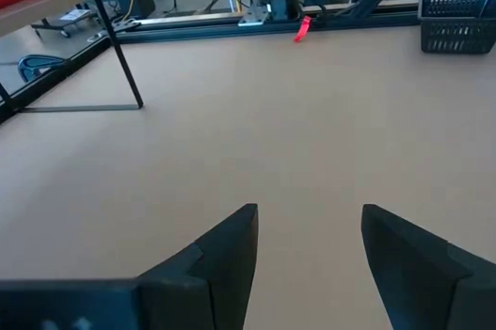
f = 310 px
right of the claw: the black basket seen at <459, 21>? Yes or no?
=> Yes
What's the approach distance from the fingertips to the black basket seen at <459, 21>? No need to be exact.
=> About 33 cm
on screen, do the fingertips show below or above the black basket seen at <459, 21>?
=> Below
